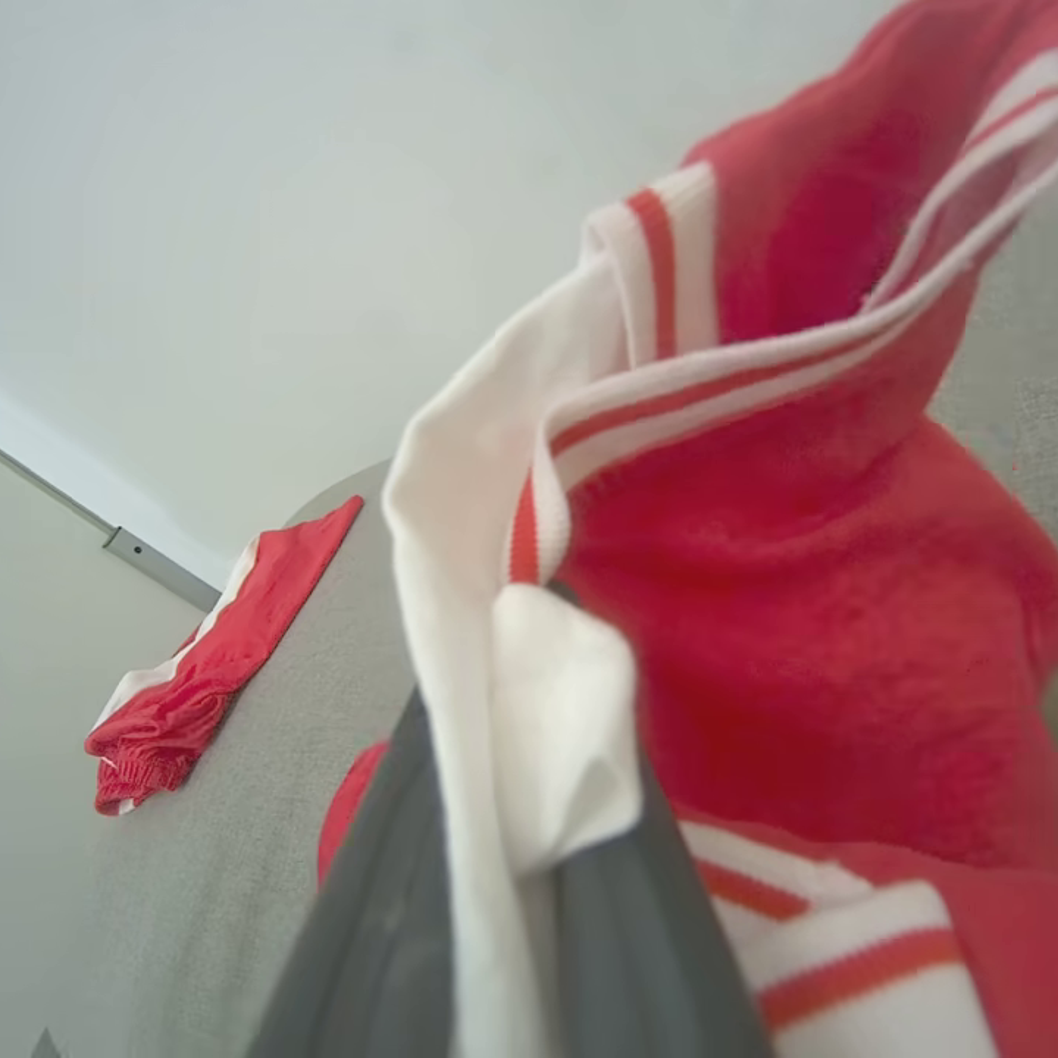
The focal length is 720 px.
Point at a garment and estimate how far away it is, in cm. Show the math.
Location: (166, 707)
Endpoints: (98, 809), (292, 527)
Size in the image = sqrt((292 - 98)^2 + (809 - 527)^2) = 342 px
True size: about 24.4 cm
Depth = focal length * true size / size in the image = 720 * 24.4 / 342 = 51.4 cm
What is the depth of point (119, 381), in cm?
93.5
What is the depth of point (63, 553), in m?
1.10
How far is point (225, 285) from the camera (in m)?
0.73
